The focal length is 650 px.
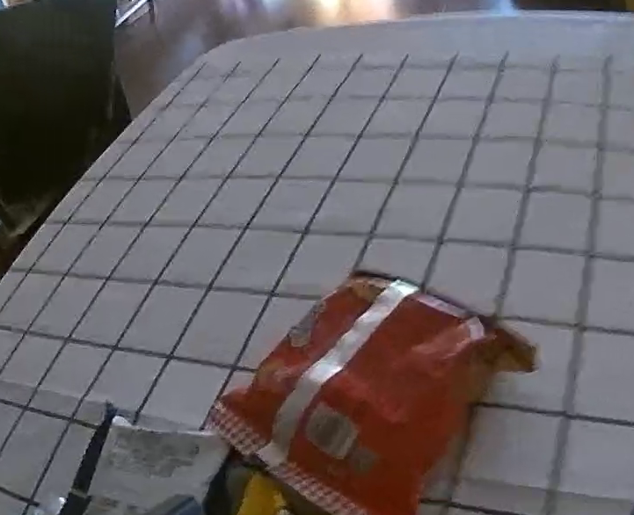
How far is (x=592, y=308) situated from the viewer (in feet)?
0.929

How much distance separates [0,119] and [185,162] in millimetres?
730

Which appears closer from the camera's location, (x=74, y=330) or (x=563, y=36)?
(x=74, y=330)

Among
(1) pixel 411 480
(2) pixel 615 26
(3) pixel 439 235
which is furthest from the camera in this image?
(2) pixel 615 26

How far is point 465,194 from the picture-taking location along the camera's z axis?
364mm

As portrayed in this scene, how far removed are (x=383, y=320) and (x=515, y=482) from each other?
84 mm

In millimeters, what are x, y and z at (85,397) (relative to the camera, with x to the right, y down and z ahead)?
(-124, 70, 327)

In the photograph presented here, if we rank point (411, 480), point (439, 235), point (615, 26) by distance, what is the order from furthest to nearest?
point (615, 26)
point (439, 235)
point (411, 480)

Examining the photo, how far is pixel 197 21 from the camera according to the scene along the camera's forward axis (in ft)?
9.917

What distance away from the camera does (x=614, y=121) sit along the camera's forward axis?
1.260ft

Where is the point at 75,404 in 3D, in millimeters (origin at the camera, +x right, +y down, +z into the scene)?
(-130, 73, 325)

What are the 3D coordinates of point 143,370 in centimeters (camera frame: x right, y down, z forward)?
(-9.1, 5.6, 32.9)

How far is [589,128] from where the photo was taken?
38.3 centimetres

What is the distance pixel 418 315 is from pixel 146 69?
2724mm

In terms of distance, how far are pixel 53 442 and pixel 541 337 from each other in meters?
0.247

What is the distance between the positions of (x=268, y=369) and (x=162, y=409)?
7.3 centimetres

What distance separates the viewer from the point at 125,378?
329 mm

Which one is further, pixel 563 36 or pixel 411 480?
pixel 563 36

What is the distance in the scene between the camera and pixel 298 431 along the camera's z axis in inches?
9.81

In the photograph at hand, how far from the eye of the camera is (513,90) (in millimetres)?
435

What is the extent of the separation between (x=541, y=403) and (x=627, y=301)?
71 mm

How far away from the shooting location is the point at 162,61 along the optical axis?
9.029 feet

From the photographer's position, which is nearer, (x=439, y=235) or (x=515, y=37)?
(x=439, y=235)
